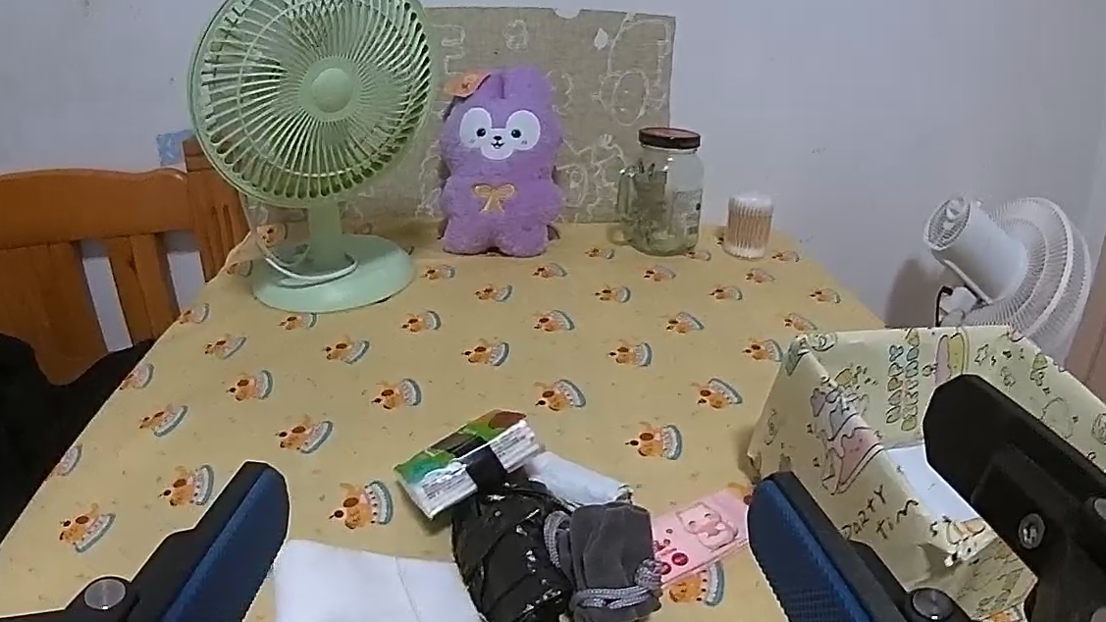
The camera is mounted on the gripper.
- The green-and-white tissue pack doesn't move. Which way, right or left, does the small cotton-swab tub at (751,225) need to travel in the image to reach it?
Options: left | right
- left
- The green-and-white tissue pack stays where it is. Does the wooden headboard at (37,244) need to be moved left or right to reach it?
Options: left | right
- right
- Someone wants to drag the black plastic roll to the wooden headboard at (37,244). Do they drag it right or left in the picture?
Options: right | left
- left
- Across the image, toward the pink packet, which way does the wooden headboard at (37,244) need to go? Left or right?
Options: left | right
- right
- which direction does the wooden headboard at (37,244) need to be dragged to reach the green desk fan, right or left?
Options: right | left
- right
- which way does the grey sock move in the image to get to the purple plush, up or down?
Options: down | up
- up
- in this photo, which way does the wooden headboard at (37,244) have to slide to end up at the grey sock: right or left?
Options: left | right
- right
